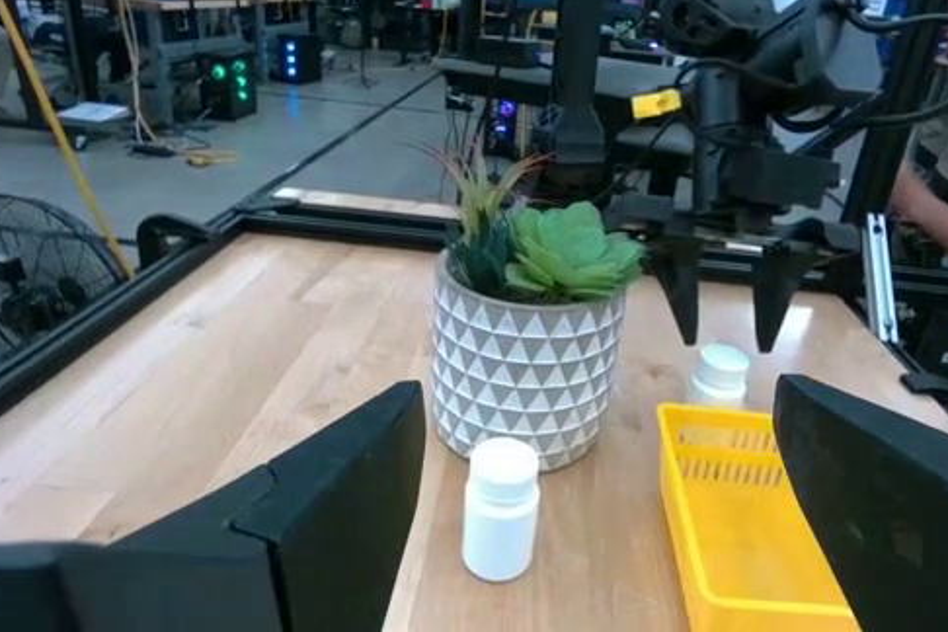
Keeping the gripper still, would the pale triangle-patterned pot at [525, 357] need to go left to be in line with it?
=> no
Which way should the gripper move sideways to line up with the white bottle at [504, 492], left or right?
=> left
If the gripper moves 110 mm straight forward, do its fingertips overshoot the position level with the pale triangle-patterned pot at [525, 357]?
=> no
